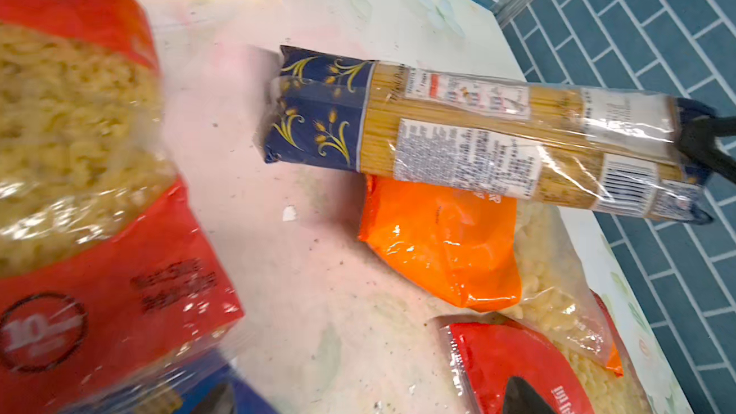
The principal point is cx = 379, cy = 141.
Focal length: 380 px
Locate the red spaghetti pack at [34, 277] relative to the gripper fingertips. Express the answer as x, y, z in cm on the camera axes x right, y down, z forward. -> -10.7, -2.1, 2.9
